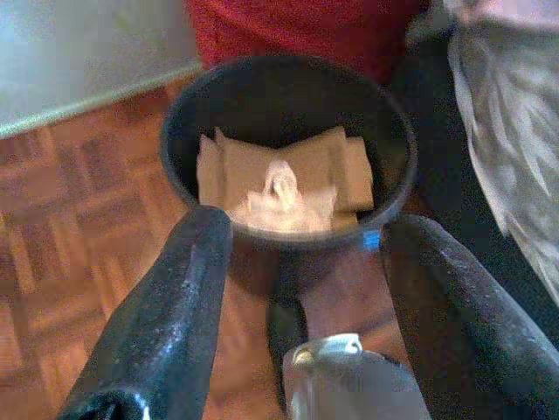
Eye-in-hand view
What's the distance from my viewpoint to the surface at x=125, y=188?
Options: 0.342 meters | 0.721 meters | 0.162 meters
0.721 meters
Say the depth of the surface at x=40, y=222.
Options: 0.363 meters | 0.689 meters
0.689 meters
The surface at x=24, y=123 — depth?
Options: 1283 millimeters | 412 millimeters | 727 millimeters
727 millimeters
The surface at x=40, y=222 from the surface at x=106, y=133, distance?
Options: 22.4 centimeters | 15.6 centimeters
22.4 centimeters
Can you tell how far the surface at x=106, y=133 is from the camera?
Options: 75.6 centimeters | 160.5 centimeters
75.6 centimeters
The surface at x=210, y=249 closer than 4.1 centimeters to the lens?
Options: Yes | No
No
